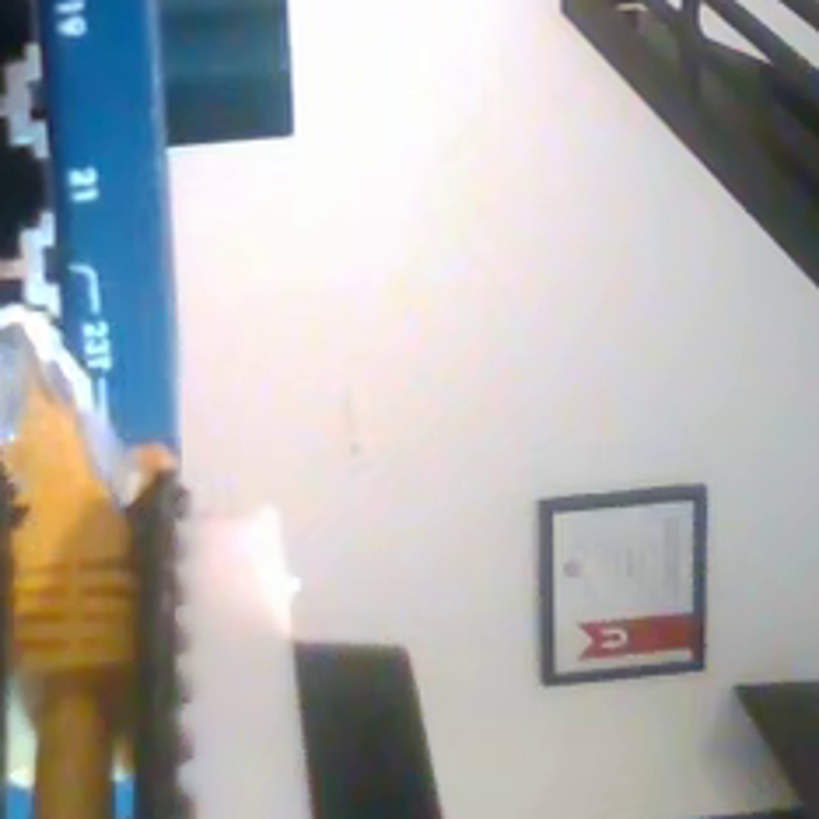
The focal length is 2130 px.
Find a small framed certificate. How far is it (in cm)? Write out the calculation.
Pixel: (617, 554)
Endpoints: (540, 586), (705, 586)
Apparent span = 705 − 540 = 165 px
Real span ≈ 30.0 cm
Depth = focal length × real span ÷ apparent span = 2130 × 30.0 ÷ 165 = 387.3 cm
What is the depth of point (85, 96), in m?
0.166
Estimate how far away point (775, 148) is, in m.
0.460
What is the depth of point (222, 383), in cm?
333.8
